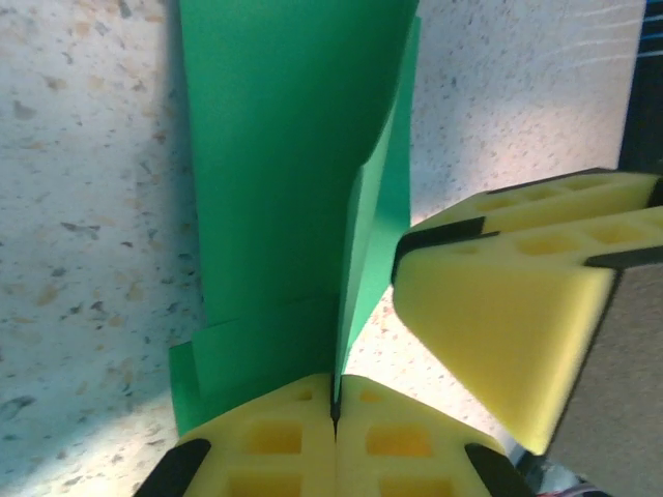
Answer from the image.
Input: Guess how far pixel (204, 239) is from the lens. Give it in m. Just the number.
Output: 0.095
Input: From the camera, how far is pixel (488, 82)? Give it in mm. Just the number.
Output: 192
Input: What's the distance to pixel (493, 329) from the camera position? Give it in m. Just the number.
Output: 0.073
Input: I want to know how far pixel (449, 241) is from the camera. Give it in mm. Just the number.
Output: 87
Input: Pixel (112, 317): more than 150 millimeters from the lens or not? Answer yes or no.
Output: no
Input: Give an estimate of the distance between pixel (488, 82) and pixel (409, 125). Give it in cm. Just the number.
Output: 7.4
